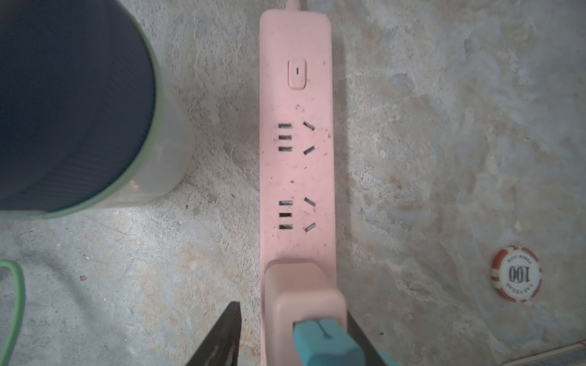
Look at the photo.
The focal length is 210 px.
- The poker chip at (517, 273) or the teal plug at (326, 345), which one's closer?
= teal plug
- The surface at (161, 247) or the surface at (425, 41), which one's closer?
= surface at (161, 247)
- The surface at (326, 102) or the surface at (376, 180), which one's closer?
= surface at (326, 102)
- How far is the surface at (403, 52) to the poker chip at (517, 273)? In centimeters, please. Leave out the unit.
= 18.5
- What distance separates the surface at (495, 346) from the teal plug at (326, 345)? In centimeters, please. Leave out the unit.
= 19.1
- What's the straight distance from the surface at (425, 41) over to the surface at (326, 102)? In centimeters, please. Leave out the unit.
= 11.8
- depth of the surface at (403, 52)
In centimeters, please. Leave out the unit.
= 16.4
